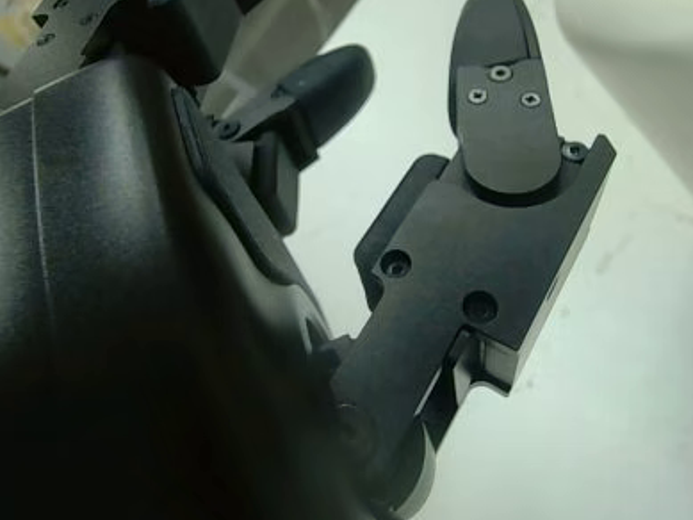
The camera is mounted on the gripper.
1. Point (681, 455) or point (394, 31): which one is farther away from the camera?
point (394, 31)
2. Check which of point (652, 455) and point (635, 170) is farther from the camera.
point (635, 170)
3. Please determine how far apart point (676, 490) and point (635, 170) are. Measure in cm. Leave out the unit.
14.5
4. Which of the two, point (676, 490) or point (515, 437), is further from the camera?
point (515, 437)
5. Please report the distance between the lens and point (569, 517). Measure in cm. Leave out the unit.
24.3
